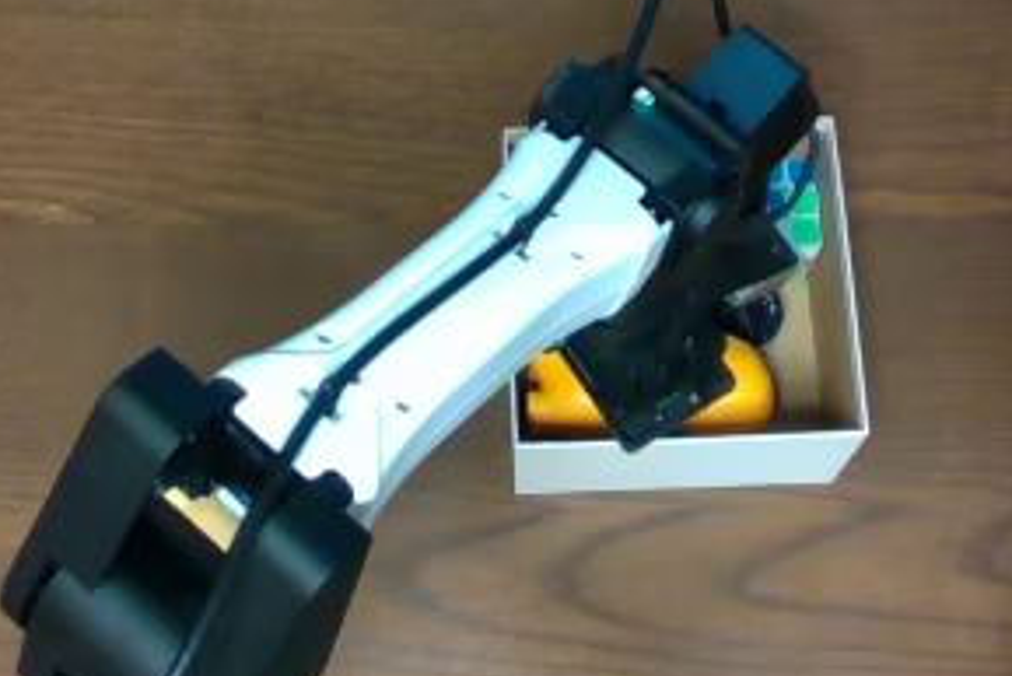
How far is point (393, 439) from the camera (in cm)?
49.1
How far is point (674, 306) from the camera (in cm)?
71.1
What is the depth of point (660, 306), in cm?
69.6
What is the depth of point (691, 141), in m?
0.590
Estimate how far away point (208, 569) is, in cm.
51.5
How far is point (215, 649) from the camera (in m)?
0.476
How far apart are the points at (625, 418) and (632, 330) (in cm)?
5.0
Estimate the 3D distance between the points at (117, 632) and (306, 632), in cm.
6.9
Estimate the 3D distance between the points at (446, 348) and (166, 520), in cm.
10.9
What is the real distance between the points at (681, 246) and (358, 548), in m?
0.208
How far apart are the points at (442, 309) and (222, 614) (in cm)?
12.1
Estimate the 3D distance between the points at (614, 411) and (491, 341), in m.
0.235
